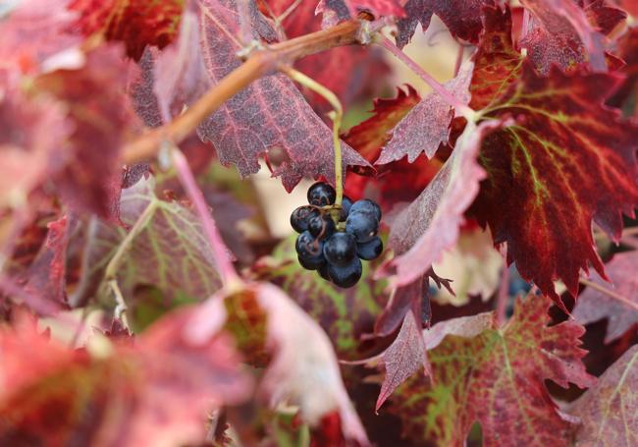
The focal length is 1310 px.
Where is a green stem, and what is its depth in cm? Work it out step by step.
Pixel: (337, 128)
Edges: (301, 73), (337, 220)
Size in the image = √((337 - 301)² + (220 - 73)²) = 151 px
Physical size ≈ 6.7 cm
Distance from the camera = focal length × physical size / size in the image = 1310 × 6.7 / 151 = 58.1 cm
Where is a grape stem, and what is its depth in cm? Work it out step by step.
Pixel: (244, 78)
Edges: (123, 154), (382, 21)
Size in the image = √((382 - 123)² + (154 - 21)²) = 291 px
Physical size ≈ 12.5 cm
Distance from the camera = focal length × physical size / size in the image = 1310 × 12.5 / 291 = 56.3 cm
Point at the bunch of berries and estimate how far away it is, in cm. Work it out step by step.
Pixel: (336, 235)
Edges: (312, 185), (357, 280)
Size in the image = √((357 - 312)² + (280 - 185)²) = 105 px
Physical size ≈ 5.1 cm
Distance from the camera = focal length × physical size / size in the image = 1310 × 5.1 / 105 = 63.6 cm
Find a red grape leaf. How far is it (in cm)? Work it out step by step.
Pixel: (91, 131)
Edges: (89, 211), (97, 48)
Size in the image = √((97 - 89)² + (211 - 48)²) = 163 px
Physical size ≈ 6.0 cm
Distance from the camera = focal length × physical size / size in the image = 1310 × 6.0 / 163 = 48.2 cm
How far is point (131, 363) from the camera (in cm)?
45.7
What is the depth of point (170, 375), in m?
0.449
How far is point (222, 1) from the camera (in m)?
0.677
